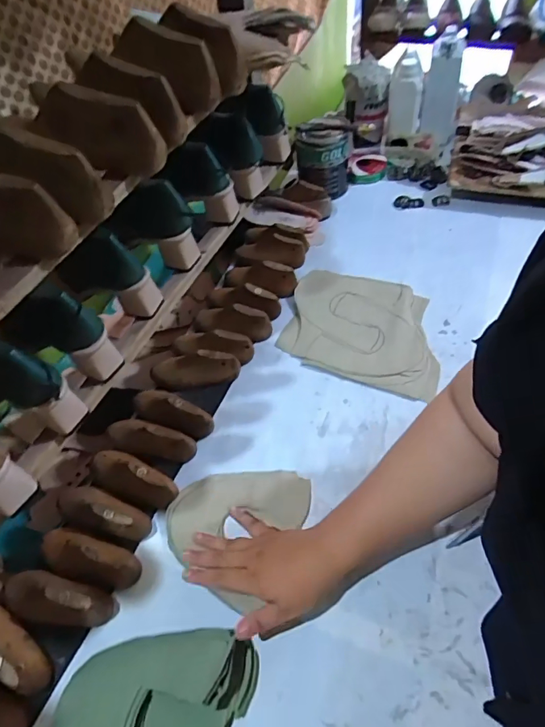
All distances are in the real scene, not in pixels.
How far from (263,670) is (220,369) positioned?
0.392m

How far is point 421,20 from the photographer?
119.4 centimetres

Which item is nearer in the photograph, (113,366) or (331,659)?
(331,659)

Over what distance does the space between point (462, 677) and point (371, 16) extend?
1.470 m

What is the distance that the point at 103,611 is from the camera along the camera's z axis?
1.669ft

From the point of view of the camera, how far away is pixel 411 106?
1105 mm

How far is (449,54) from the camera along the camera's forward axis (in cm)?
93.3

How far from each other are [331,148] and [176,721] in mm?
923

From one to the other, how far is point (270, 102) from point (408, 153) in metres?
0.372

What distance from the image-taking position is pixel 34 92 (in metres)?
0.627

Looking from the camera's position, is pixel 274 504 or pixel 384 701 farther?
pixel 274 504

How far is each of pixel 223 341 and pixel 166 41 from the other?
39.2cm

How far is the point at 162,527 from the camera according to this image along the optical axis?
576 millimetres

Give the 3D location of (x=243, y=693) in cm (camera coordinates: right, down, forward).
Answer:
(-3.0, 34.3, 46.1)

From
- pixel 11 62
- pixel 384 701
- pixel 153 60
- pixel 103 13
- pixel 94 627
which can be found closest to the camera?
pixel 384 701

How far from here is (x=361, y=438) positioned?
2.068 ft

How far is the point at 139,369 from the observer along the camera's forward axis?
909 millimetres

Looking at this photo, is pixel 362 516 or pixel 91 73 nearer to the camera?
pixel 362 516

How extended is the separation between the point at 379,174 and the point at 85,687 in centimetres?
102.9

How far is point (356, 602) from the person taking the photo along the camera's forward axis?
50.7 centimetres

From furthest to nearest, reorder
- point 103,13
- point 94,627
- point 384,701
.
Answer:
1. point 103,13
2. point 94,627
3. point 384,701

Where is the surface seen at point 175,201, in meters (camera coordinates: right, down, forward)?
(-0.139, -0.232, 0.654)

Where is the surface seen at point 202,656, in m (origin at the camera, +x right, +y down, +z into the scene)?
(-0.073, 0.306, 0.465)
